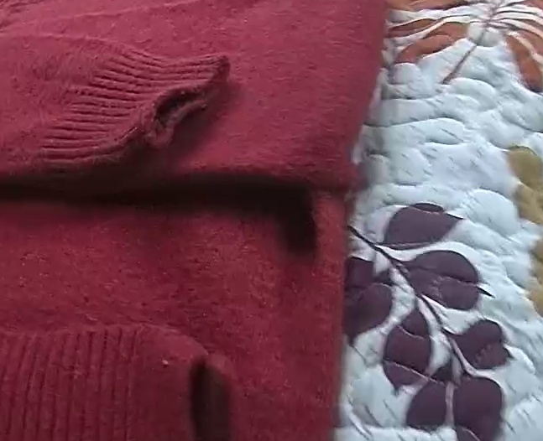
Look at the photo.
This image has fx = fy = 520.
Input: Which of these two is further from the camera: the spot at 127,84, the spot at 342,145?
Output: The spot at 127,84.
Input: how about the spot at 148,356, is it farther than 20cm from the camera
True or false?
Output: False.
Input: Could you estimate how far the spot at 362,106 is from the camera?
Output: Approx. 20.9cm.
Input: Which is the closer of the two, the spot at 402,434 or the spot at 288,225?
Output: The spot at 402,434.
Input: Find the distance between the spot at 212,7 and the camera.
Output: Approx. 28.5cm.
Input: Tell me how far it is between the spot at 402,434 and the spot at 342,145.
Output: Approx. 10.5cm.
